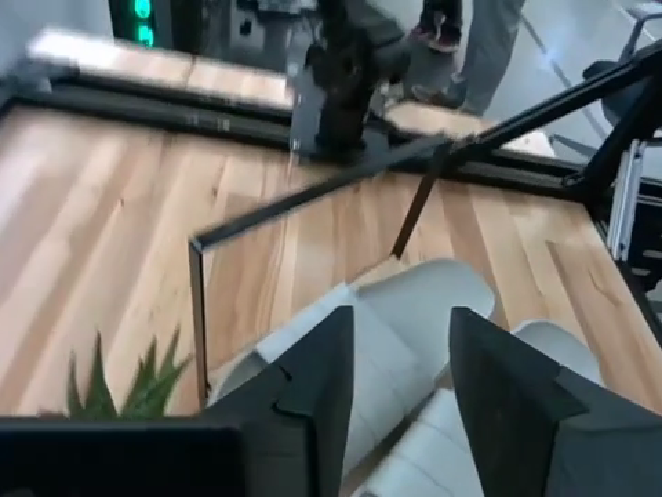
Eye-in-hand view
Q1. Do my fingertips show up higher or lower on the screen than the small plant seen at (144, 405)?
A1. higher

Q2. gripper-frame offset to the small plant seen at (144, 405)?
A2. left: 173 mm, then down: 157 mm, then forward: 166 mm

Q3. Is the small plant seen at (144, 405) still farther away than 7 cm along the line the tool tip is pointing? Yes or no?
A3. yes

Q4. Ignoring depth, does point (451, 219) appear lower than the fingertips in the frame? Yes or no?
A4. no

